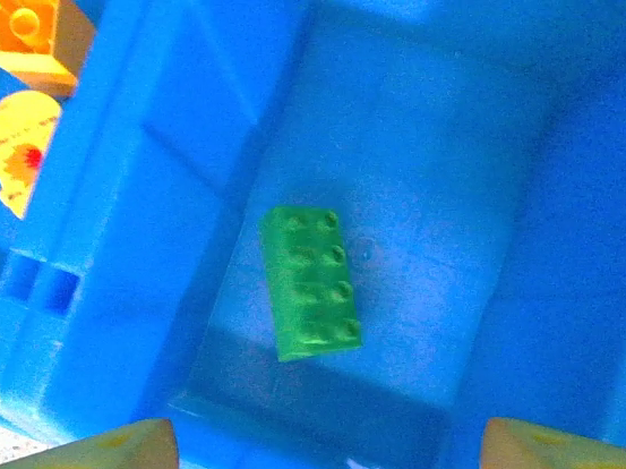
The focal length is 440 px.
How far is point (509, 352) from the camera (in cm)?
17.1
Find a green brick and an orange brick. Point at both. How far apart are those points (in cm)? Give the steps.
Green brick: pixel (311, 284), depth ~ 19.4 cm
Orange brick: pixel (26, 39), depth ~ 18.8 cm
Difference across the image ~ 16.1 cm
Depth difference = 19.4 - 18.8 = 0.6 cm
Distance = sqrt(difference across the image**2 + depth difference**2) = sqrt(16.1**2 + 0.6**2) = 16.1 cm
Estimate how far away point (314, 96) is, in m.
0.221
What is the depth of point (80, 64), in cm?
20.2
